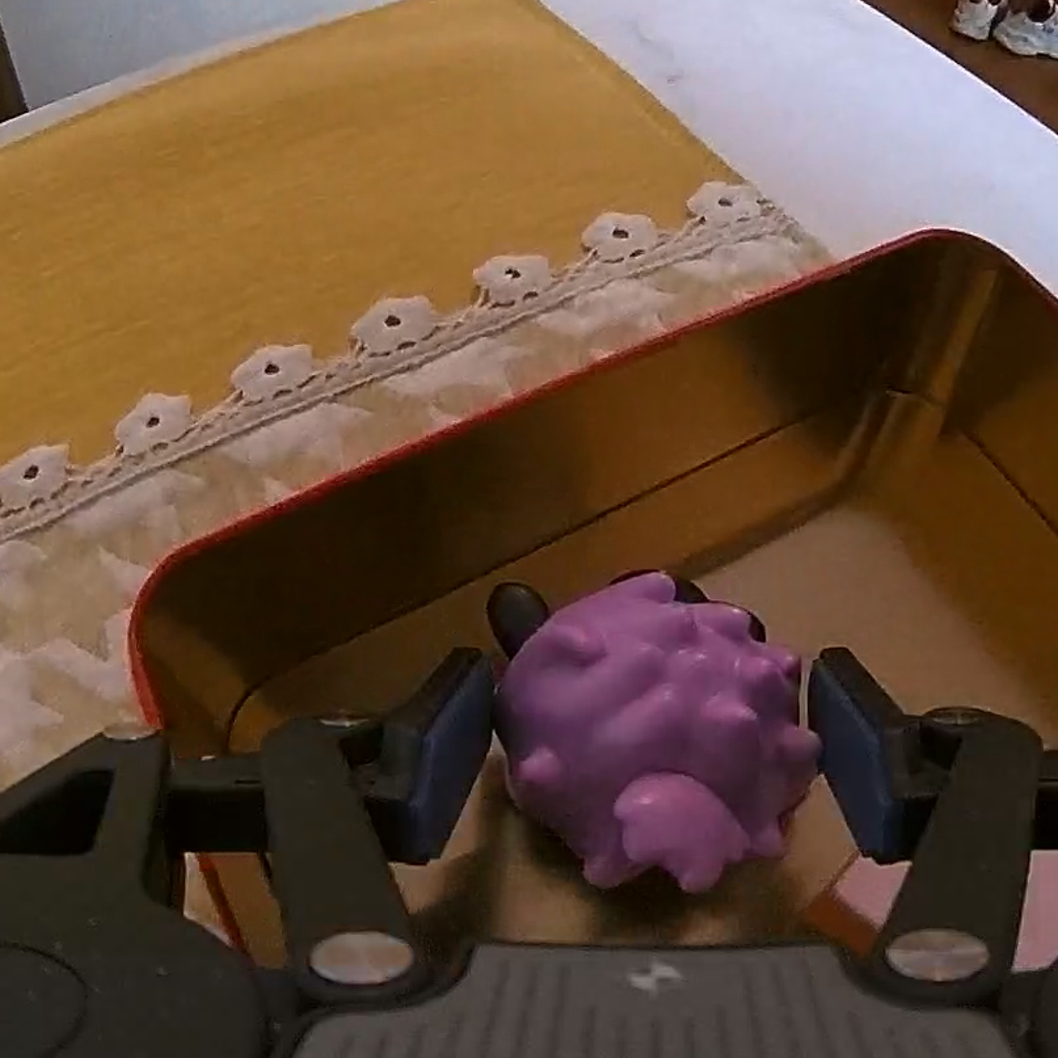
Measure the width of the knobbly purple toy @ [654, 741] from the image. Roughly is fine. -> Something like 4 centimetres.
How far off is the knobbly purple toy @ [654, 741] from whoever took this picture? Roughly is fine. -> Roughly 13 centimetres.
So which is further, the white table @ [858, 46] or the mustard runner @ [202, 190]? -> My answer is the white table.
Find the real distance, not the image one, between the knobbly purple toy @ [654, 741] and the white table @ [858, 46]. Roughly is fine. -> That's roughly 32 centimetres.
